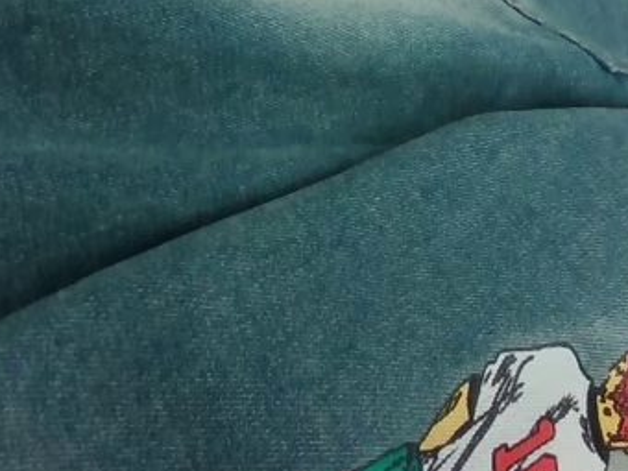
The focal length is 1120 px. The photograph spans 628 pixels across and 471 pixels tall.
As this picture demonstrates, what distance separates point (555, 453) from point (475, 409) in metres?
0.03

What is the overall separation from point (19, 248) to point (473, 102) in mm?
132

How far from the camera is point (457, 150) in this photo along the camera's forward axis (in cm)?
26.7

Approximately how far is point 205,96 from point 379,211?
0.151ft

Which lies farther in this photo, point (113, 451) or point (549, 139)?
point (549, 139)

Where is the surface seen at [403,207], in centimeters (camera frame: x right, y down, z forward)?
(2.0, -0.6, 24.9)

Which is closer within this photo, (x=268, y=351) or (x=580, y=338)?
(x=268, y=351)

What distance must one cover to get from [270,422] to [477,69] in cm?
12.3

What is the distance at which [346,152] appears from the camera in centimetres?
26.3

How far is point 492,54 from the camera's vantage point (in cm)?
29.8

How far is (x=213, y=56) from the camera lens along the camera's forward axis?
0.818ft

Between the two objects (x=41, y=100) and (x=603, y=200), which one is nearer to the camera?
(x=41, y=100)

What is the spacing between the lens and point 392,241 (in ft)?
0.80

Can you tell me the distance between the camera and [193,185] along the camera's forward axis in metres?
0.23

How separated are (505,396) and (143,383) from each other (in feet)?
0.28

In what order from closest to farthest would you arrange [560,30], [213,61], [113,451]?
[113,451] < [213,61] < [560,30]

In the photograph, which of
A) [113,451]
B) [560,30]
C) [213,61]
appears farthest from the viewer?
[560,30]

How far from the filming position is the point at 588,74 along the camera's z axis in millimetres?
316

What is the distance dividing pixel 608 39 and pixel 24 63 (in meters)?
0.20

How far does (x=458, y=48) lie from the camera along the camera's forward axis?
11.47 inches

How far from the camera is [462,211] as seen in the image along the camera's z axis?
258mm

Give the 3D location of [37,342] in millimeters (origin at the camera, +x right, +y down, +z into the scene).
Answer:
(-47, 18, 191)

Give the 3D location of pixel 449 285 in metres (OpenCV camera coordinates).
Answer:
(0.029, 0.011, 0.247)
